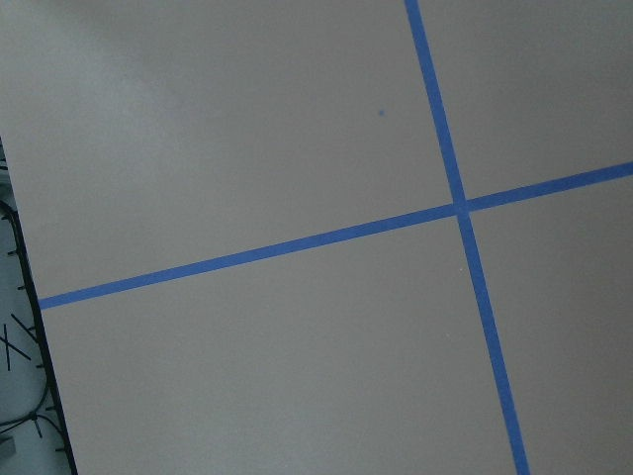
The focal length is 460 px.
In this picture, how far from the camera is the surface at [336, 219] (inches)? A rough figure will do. 15 inches
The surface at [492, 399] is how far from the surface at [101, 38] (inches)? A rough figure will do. 18 inches
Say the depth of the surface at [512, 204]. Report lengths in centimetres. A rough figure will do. 36 centimetres
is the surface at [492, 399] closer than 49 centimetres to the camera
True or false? true
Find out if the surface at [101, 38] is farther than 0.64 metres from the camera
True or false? false
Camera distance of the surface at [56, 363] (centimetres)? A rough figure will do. 44 centimetres
